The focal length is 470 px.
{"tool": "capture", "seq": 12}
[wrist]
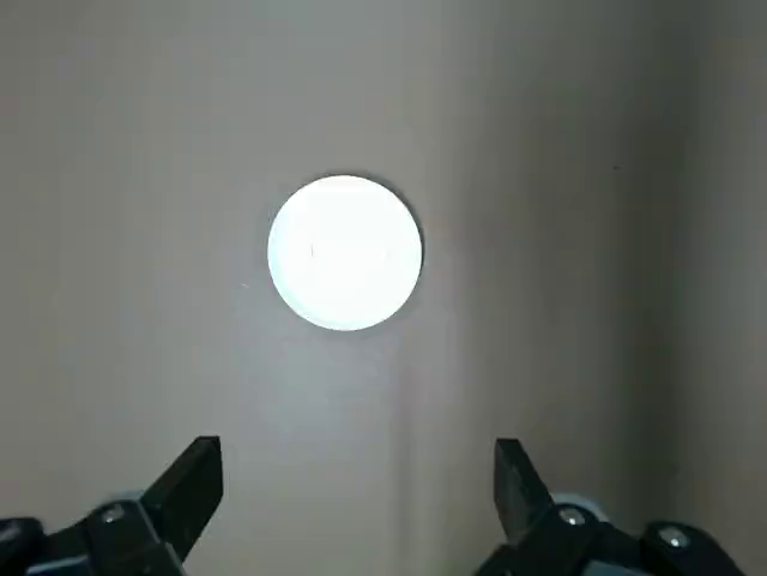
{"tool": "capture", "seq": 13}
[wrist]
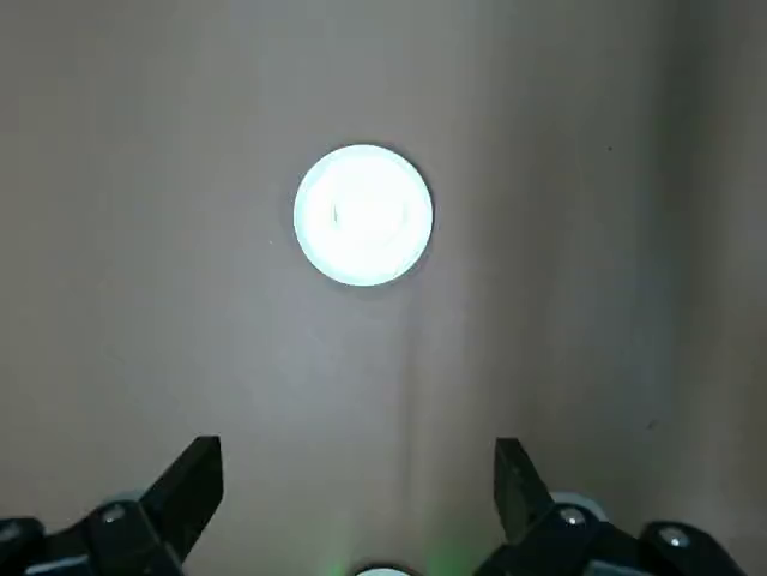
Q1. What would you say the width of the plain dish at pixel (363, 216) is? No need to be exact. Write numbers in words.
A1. Nineteen centimetres.

